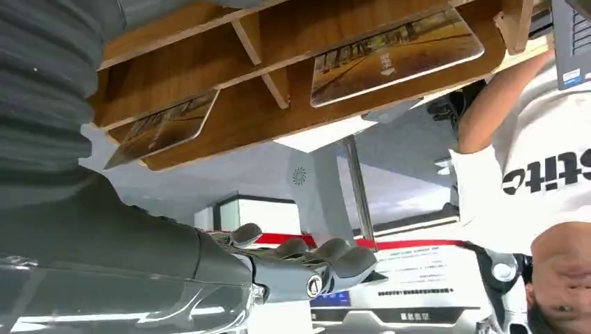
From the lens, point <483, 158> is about 0.758 m away.
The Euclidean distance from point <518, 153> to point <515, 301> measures 1.040 m.
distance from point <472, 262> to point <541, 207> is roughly 6.728 m
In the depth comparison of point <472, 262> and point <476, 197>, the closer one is point <476, 197>.
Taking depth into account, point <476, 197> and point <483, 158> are 0.110 m apart.
